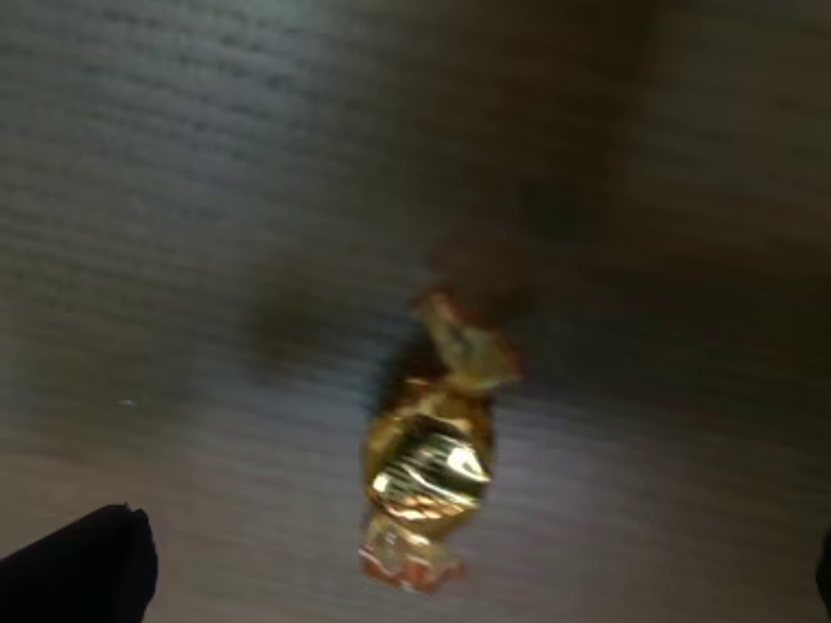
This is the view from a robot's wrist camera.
### Where does the gold foil-wrapped candy at (427, 449) sit laterally compared with the fingertips in metres? Tell me briefly.
Roughly 0.01m to the left for the gold foil-wrapped candy at (427, 449).

